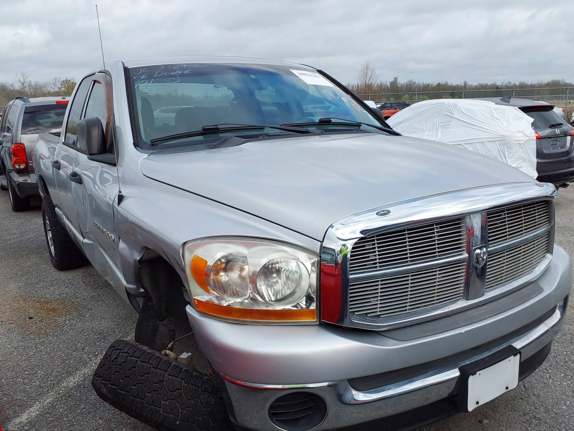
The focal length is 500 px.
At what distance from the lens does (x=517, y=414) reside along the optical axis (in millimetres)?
2463

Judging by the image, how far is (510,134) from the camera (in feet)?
22.3

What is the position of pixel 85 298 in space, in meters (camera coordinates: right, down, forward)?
(-1.66, 0.69, 4.18)

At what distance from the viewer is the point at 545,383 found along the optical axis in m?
2.73

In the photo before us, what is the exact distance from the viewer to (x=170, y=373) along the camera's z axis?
1.96 m

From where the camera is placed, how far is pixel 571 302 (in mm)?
3771

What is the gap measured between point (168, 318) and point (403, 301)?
4.84 ft

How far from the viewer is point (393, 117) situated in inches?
356

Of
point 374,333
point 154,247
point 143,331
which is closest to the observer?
point 374,333

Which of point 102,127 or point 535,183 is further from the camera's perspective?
point 102,127

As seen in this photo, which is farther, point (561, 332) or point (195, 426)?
point (561, 332)

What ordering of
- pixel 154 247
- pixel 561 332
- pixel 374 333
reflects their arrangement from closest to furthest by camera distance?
pixel 374 333 < pixel 154 247 < pixel 561 332

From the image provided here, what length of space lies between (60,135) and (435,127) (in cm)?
528

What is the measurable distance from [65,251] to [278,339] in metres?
3.67

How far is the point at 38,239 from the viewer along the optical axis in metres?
6.34

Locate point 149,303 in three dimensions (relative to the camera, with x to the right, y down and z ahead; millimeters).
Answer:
(-665, 427, 2438)

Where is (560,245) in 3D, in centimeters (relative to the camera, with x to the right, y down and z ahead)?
(294, 32, 534)

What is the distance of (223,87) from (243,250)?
1565mm

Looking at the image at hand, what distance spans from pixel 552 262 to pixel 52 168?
12.3 feet

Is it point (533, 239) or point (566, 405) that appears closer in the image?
point (533, 239)

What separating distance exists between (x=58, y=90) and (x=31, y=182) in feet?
11.2

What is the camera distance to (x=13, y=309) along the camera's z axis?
407cm

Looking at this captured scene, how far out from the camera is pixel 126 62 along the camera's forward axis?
124 inches
